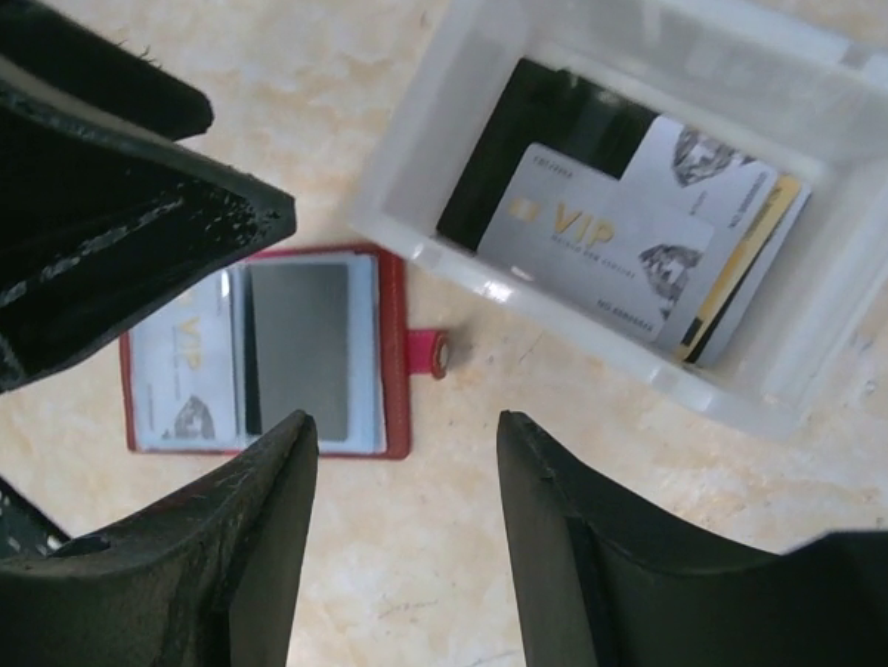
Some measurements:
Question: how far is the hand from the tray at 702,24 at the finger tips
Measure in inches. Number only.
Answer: 6.2

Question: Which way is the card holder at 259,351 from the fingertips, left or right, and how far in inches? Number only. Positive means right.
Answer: -3.1

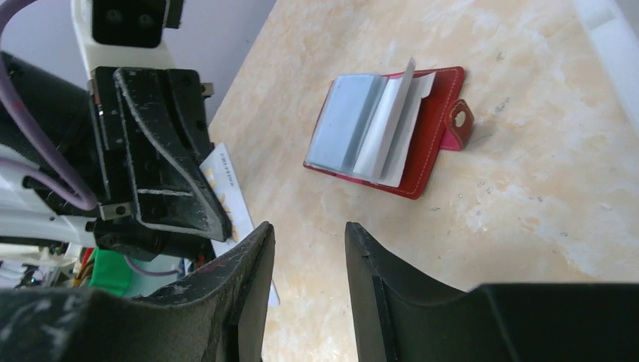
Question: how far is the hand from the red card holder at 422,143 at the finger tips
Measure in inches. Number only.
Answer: 5.3

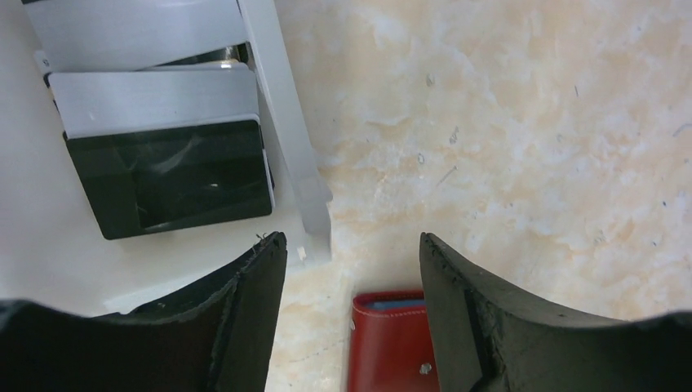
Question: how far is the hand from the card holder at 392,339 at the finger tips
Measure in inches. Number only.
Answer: 4.3

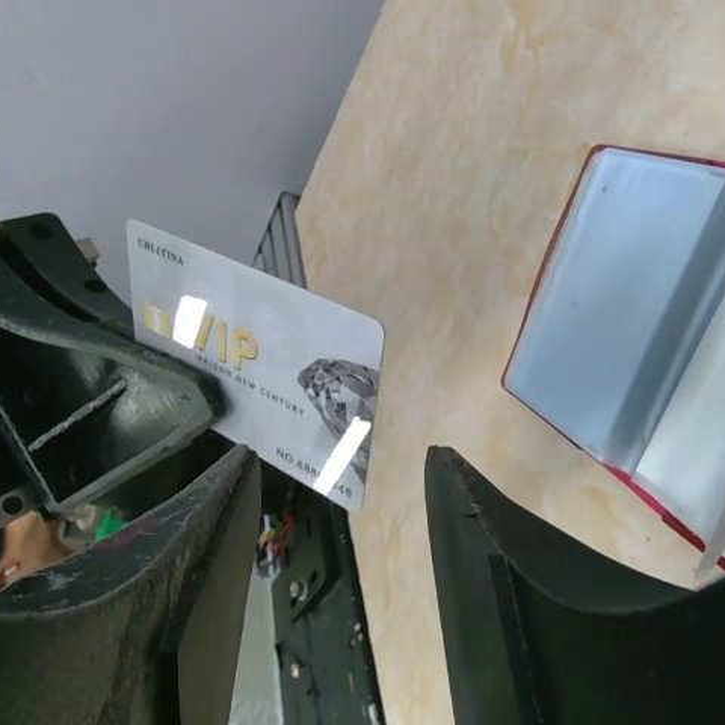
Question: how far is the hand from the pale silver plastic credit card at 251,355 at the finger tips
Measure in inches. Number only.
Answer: 1.5

